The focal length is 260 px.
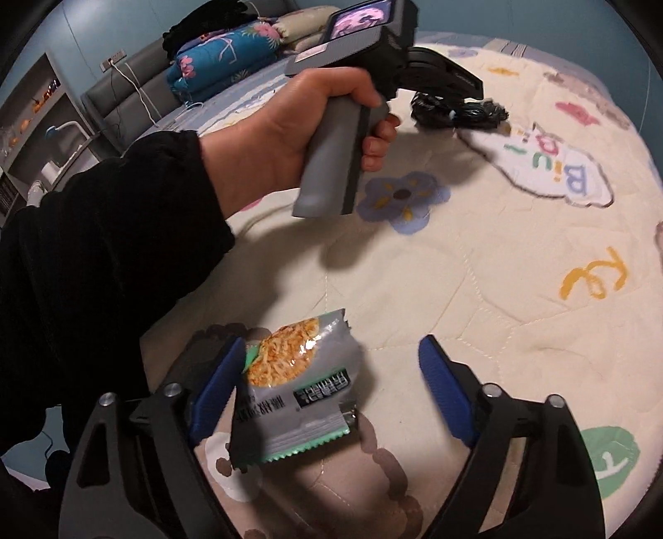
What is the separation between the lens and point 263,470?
0.103 metres

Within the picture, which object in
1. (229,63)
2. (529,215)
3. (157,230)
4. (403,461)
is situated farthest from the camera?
(229,63)

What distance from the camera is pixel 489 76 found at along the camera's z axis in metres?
0.291

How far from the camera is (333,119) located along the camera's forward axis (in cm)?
14.0

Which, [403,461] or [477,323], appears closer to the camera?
[403,461]

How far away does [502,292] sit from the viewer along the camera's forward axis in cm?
13.1

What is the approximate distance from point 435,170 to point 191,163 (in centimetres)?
20.0

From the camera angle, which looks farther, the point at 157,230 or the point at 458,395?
the point at 157,230

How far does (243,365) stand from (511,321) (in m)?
0.144

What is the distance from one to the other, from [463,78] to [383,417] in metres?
0.244

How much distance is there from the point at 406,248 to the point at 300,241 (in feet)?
0.274

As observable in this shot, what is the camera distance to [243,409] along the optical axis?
87 mm

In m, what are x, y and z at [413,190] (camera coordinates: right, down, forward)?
(0.068, -0.067, 0.202)

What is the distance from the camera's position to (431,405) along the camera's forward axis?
0.109m

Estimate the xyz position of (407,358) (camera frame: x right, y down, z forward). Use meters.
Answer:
(0.040, 0.048, 0.128)

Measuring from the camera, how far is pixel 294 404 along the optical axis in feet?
0.290

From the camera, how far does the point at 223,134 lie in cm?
13.2
